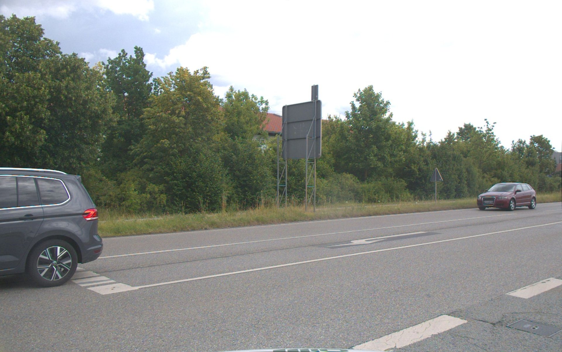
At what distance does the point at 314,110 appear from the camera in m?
20.7

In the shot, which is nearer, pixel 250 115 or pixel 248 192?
pixel 248 192

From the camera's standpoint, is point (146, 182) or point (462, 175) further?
point (462, 175)

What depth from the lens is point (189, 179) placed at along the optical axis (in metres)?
23.7

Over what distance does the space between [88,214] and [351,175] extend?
2659cm

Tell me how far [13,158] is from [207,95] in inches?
381

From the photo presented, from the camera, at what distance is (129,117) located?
97.2 feet

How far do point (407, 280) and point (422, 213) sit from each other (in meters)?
16.5

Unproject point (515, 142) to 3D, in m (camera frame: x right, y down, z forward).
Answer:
(26.65, -3.40, 54.89)

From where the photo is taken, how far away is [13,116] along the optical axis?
61.5 feet

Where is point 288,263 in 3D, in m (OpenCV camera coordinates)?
(0.06, 1.61, 8.83)

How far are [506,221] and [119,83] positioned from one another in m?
23.2

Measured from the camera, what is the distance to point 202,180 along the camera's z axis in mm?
23494

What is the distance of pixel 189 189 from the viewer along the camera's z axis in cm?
2385

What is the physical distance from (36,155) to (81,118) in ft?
7.69

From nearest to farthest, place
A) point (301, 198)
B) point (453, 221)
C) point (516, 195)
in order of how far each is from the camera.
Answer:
point (453, 221) → point (516, 195) → point (301, 198)

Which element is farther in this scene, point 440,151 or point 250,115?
point 440,151

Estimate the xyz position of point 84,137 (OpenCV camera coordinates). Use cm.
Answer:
(-901, -153, 2120)

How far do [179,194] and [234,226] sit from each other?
25.2 feet

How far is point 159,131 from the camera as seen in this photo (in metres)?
24.9

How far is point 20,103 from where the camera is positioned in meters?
18.3

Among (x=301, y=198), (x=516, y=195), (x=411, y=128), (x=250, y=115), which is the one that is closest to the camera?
(x=516, y=195)

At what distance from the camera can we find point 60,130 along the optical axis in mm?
20631
